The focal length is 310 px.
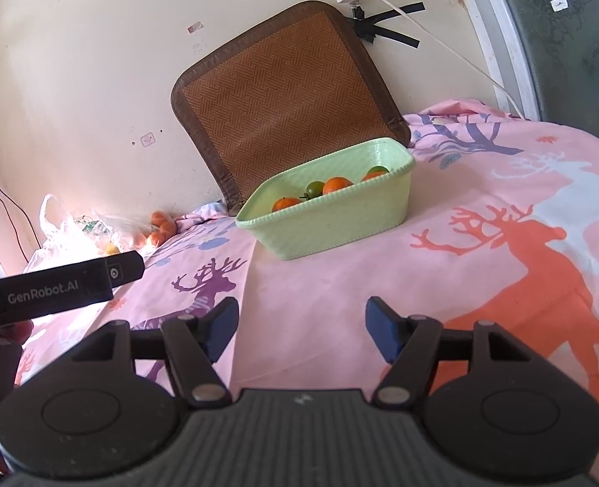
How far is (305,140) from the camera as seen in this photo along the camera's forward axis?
557 mm

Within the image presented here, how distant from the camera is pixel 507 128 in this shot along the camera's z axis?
35.3 cm

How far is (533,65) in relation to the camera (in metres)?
0.37

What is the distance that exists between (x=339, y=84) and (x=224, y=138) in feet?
0.79

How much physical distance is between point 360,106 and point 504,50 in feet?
1.09

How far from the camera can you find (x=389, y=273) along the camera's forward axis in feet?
0.70

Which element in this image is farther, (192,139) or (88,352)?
(192,139)

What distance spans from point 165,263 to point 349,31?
0.51 meters

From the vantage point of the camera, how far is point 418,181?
0.32 meters

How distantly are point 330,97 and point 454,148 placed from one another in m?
0.26

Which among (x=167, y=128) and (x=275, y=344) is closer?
(x=275, y=344)

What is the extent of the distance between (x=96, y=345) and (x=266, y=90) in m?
0.55

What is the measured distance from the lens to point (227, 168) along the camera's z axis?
1.947 ft

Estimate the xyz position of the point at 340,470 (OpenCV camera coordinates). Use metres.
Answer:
(0.006, 0.035, 0.039)

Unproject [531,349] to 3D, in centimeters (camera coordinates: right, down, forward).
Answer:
(6.3, 3.0, 6.5)

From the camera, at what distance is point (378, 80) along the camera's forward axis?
1.655 ft

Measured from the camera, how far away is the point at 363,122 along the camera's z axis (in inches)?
21.13

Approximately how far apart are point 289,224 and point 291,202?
79 millimetres

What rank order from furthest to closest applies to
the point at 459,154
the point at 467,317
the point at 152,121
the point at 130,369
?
the point at 152,121
the point at 459,154
the point at 467,317
the point at 130,369

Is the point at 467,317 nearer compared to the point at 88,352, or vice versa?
the point at 88,352

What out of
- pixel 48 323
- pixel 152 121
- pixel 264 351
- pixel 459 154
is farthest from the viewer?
pixel 152 121

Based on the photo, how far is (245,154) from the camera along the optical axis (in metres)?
0.58

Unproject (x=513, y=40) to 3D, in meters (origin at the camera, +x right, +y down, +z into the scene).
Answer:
(0.385, -0.357, 0.370)
